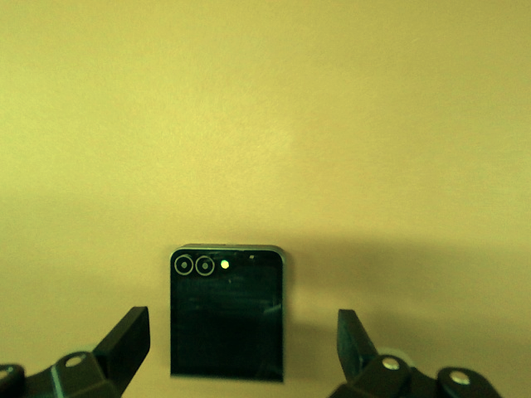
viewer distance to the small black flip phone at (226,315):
194 mm
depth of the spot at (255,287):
193 mm
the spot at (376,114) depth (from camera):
203 mm
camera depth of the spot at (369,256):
204 mm
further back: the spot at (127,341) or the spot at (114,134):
the spot at (114,134)
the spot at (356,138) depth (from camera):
204 mm
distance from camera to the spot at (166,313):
216 mm
